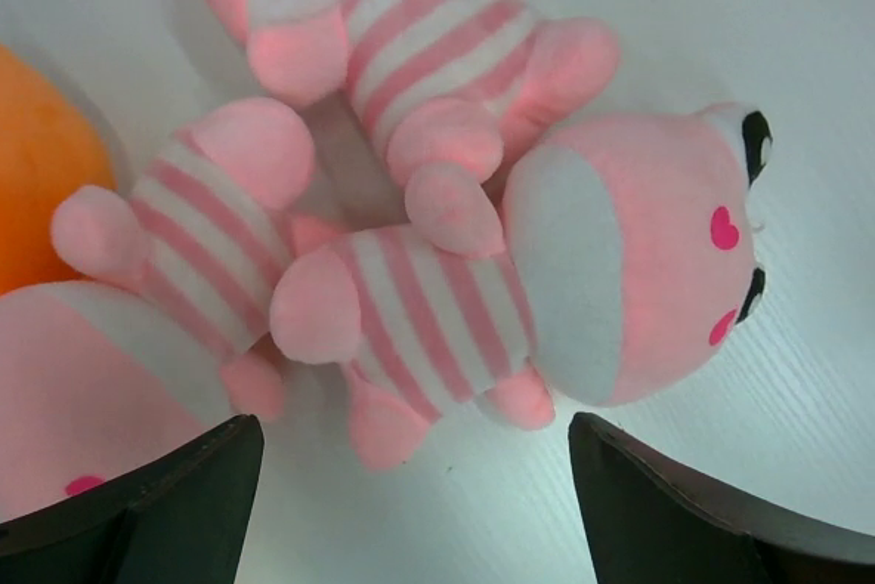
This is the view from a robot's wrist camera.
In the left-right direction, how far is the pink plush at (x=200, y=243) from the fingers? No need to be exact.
Left: 8 cm.

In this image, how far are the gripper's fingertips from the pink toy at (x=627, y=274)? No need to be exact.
About 10 cm.

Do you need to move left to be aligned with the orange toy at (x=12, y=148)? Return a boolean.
True

